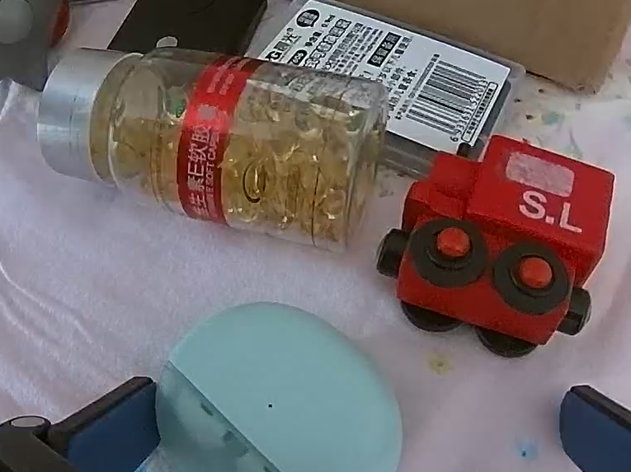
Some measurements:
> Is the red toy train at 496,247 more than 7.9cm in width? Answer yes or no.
No.
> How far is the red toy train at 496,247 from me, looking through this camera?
About 6in.
